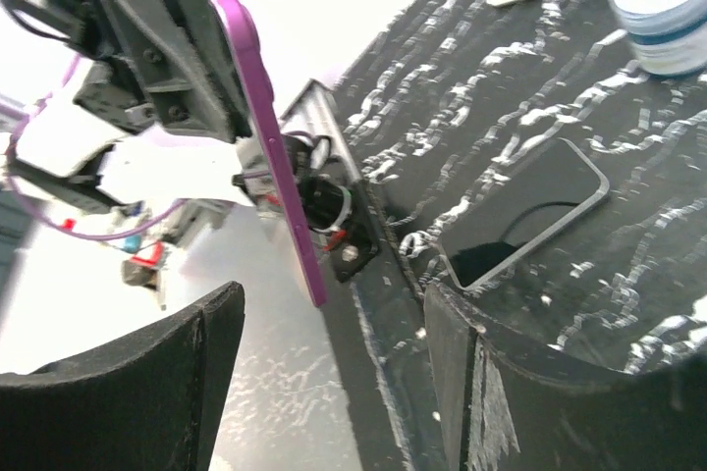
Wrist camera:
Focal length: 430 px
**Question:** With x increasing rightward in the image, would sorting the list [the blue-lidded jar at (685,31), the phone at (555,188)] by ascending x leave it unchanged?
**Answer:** No.

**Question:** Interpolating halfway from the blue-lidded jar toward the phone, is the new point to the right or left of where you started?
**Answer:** Left.

